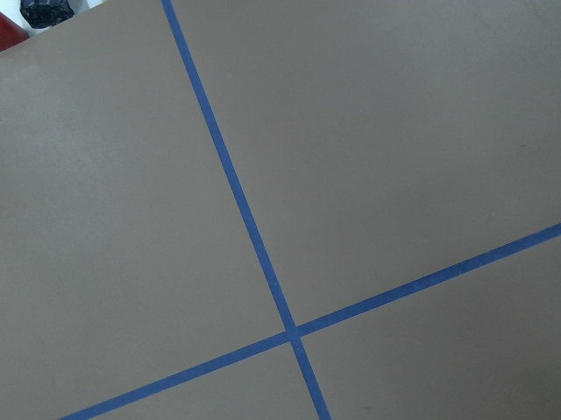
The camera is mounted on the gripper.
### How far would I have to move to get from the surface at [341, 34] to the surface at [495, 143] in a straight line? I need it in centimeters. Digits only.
18.0

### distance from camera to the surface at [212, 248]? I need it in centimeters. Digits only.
39.4

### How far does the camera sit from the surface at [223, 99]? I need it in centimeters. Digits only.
41.2

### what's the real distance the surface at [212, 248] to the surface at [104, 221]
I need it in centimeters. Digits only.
11.6

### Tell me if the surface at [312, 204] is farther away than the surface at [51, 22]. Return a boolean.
False

